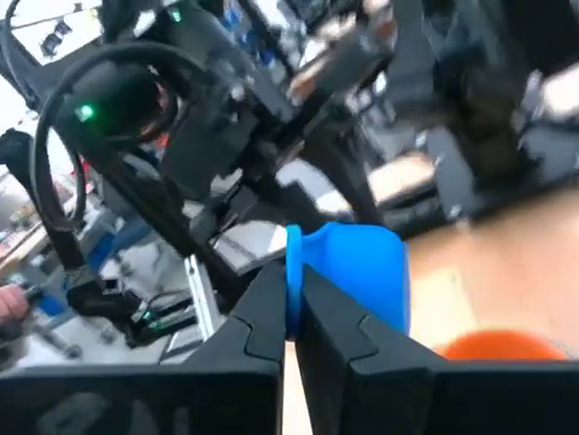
Operator: Which one is closer to the lens, point 97,80 or point 274,256, in this image?
Robot: point 97,80
Operator: Tell me the distance between the camera and point 216,286. [m]
Robot: 0.540 meters
Operator: Is point 79,271 nearer the camera than point 462,260, or is it the reverse?
Robot: point 462,260
Operator: How far into the scene is point 350,338, counting from the camera? [m]
Robot: 0.067 meters
Operator: I'd like the distance from the camera to point 378,341. [m]
Robot: 0.065 meters
